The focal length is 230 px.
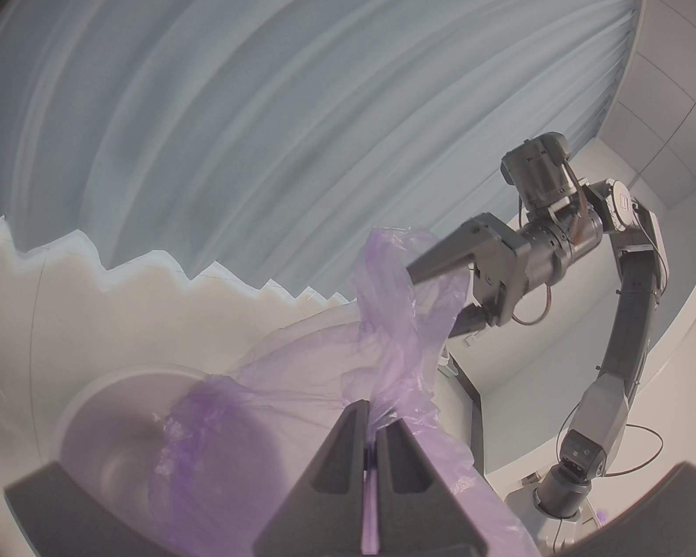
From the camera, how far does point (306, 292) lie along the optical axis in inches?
37.96

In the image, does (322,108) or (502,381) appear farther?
(502,381)

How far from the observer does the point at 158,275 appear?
1.572 feet

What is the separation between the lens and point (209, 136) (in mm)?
349

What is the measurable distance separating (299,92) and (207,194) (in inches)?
10.78

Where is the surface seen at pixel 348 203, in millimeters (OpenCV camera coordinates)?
(1, -224, 664)

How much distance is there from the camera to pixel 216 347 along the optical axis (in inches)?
19.65

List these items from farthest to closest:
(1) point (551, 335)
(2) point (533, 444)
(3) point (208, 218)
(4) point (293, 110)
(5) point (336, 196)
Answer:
(1) point (551, 335) > (2) point (533, 444) > (5) point (336, 196) > (3) point (208, 218) > (4) point (293, 110)

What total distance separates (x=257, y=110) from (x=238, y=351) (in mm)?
546

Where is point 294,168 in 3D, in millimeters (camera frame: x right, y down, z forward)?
(-130, -261, 510)

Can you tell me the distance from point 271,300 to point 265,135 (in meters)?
0.525

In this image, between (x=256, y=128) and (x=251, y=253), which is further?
(x=251, y=253)

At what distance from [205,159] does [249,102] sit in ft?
0.459

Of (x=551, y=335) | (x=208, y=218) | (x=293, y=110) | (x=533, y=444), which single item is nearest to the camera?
(x=293, y=110)

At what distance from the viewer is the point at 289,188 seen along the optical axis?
0.537 meters

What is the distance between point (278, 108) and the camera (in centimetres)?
36.5

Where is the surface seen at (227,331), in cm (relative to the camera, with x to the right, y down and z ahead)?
(-31.8, 13.7, 55.7)

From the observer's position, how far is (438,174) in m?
0.737

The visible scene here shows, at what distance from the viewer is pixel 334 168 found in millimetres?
532

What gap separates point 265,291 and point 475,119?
2.970ft

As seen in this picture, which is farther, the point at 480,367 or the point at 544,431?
the point at 480,367

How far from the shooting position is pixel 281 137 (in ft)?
1.278

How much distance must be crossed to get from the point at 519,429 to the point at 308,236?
142.6cm
